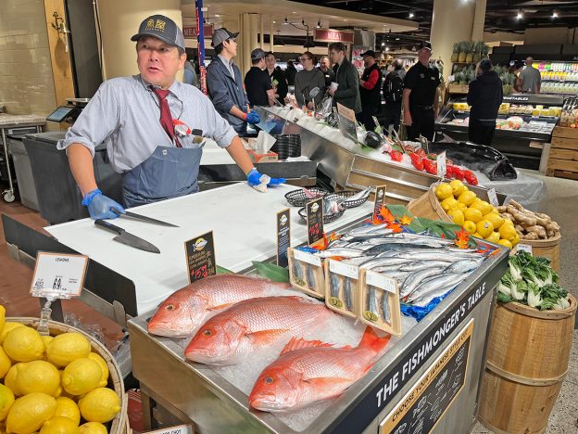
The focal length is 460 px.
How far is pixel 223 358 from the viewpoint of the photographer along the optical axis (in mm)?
1073

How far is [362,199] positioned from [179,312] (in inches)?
55.9

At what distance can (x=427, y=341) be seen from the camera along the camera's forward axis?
139cm

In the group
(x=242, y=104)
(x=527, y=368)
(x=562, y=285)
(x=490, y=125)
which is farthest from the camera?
(x=490, y=125)

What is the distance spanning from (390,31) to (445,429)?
79.3ft

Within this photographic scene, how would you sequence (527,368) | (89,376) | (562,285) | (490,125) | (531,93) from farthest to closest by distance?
1. (531,93)
2. (490,125)
3. (562,285)
4. (527,368)
5. (89,376)

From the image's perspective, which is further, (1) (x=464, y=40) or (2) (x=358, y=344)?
(1) (x=464, y=40)

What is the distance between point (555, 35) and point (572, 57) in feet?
26.4

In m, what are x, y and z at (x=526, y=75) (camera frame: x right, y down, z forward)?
(5.38, -3.20, 10.32)

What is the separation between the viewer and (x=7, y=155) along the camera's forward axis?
6.23 m

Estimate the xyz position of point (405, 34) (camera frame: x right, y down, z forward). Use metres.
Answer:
(7.59, -11.89, 29.77)

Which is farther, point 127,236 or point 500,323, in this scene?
point 500,323

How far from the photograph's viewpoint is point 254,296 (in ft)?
4.46

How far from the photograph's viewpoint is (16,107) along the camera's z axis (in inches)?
293

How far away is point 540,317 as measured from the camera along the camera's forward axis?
216cm

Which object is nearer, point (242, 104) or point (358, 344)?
point (358, 344)

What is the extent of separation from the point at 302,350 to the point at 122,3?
6110mm

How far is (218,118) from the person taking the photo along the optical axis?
2856mm

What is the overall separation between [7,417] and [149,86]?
1.86m

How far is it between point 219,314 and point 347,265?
0.40m

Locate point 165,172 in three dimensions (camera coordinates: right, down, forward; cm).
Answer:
(-68, -25, 250)

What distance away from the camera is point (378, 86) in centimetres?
885

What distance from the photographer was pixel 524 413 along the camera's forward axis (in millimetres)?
2329
